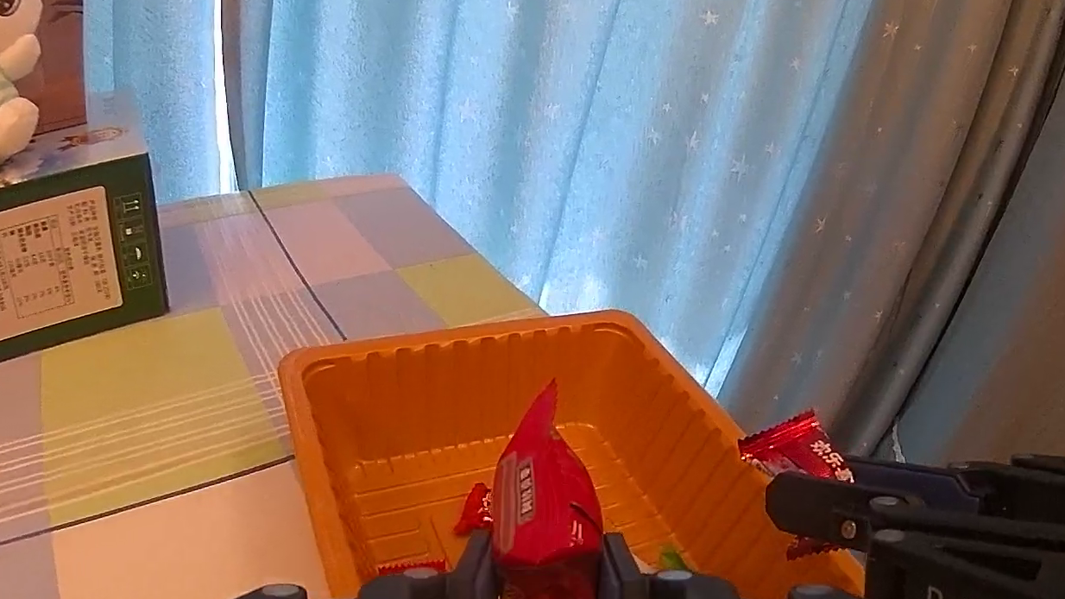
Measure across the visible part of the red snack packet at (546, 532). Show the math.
Physical size ~ 2.2 cm
Endpoints: (493, 532), (601, 534)
Apparent size = sqrt((601 - 493)**2 + (534 - 532)**2) = 108 px
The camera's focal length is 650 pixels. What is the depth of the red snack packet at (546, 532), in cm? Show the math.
Distance from the camera = focal length * physical size / apparent size = 650 * 2.2 / 108 = 13.2 cm
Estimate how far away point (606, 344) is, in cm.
39.4
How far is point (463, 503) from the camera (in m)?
0.343
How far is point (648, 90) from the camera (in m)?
0.790
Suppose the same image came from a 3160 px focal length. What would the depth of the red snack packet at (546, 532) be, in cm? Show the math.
Distance from the camera = focal length * physical size / apparent size = 3160 * 2.2 / 108 = 64.4 cm
